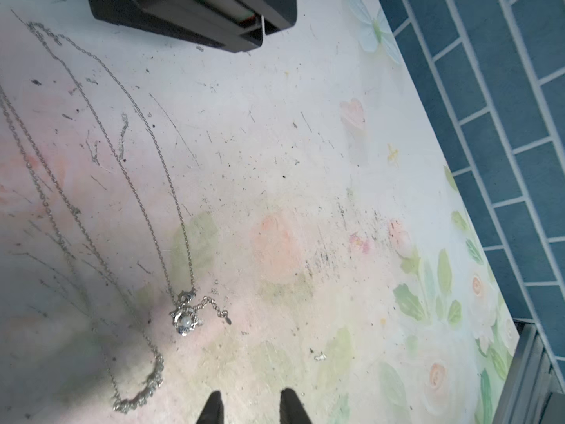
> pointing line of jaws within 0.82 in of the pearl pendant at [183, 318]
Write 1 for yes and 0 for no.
0
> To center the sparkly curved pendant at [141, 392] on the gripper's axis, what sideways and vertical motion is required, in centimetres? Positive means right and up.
(-5.8, -3.9)
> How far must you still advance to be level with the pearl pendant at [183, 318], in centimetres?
5.6
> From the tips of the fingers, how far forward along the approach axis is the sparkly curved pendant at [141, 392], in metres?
0.028
